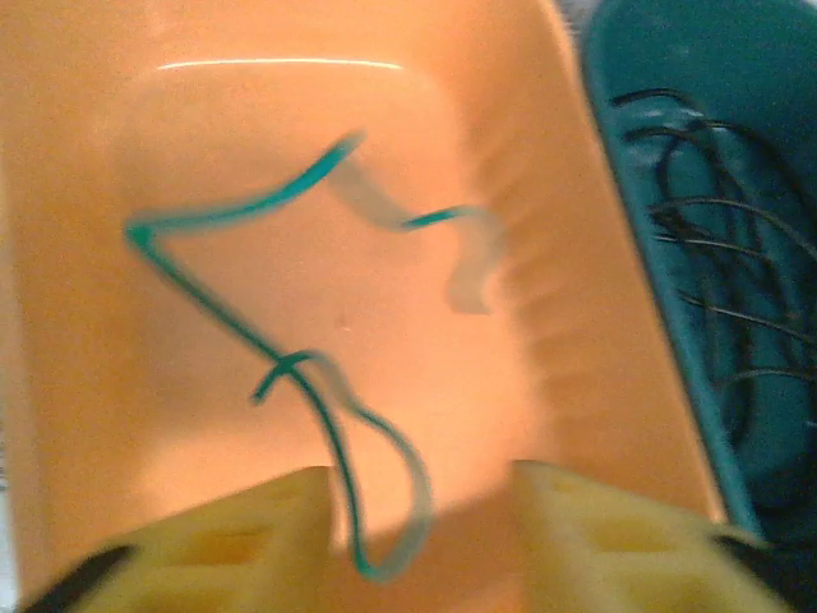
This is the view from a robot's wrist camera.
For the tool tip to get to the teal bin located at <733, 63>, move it 14.9cm to the right, 7.4cm up and 19.1cm forward.
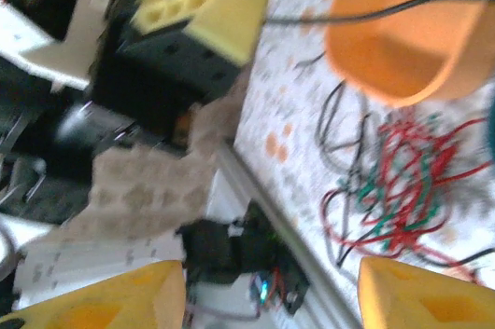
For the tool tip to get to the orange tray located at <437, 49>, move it 15.3cm to the right, 0.7cm up and 25.6cm forward.
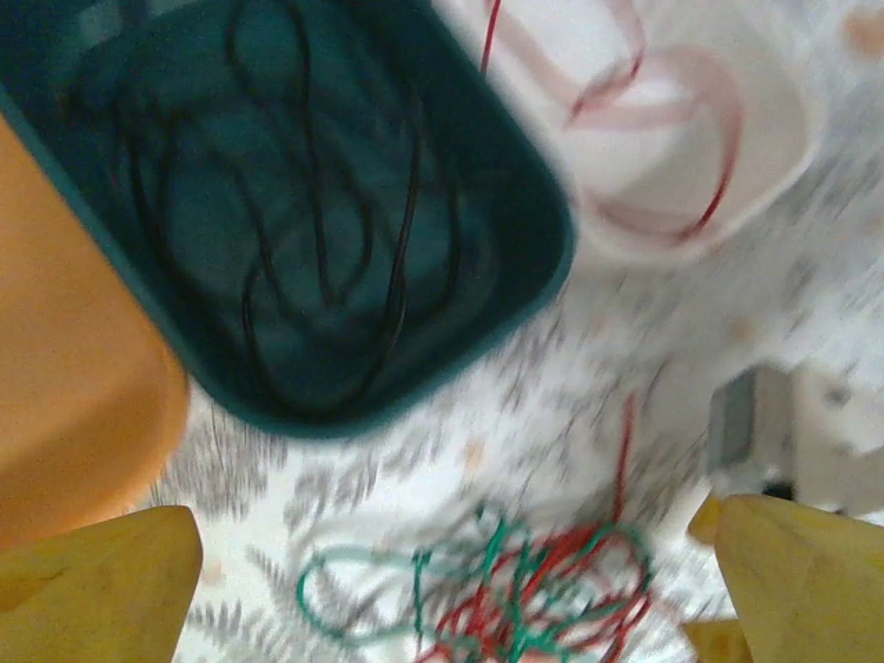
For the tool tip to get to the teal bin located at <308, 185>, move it 7.0cm to the left, 2.2cm up and 19.9cm forward.
